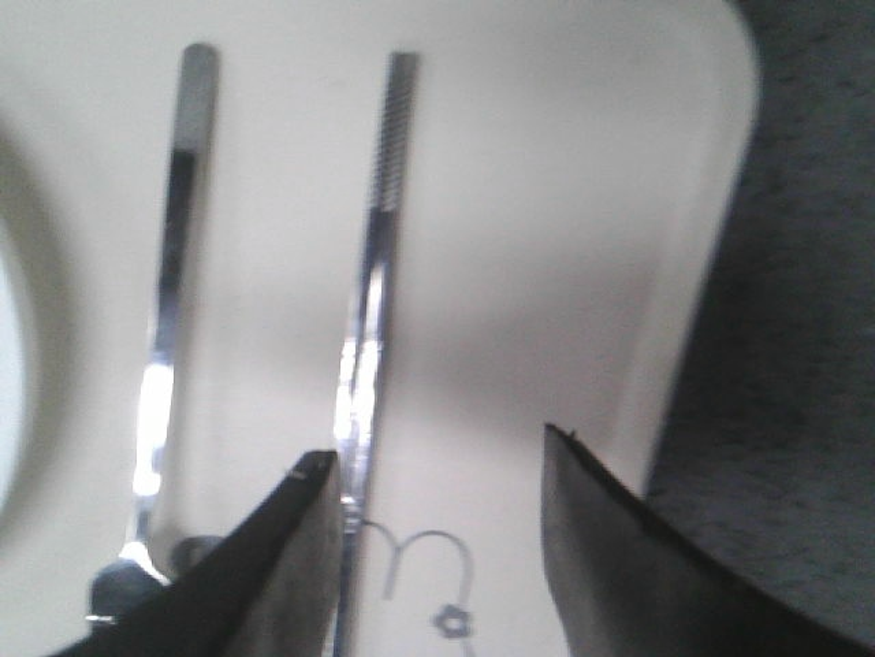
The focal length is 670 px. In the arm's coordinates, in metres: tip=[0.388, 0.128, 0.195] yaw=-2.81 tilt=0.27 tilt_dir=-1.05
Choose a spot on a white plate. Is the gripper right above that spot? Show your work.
White plate: at (581, 126)
Going straight down, the gripper lands at: (462, 399)
Offset right in the picture ~ 0.034 m
Offset up in the picture ~ 0.075 m
Picture right, in the arm's axes = (cos(yaw), sin(yaw)) = (cos(-2.81), sin(-2.81)) = (-0.946, -0.326)
Picture up, in the arm's axes = (-sin(yaw), cos(yaw)) = (0.326, -0.946)
Move = offset right * picture right + offset up * picture up = 0.034 * (-0.946, -0.326) + 0.075 * (0.326, -0.946) = (-0.008, -0.082) m
Target = tip + move = (0.388, 0.128) + (-0.008, -0.082) = (0.380, 0.046) m
Distance to move = sqrt((-0.008)**2 + (-0.082)**2) = 0.082 m
Lined up (within 0.02 m)? 0.082 >= 0.02, so no
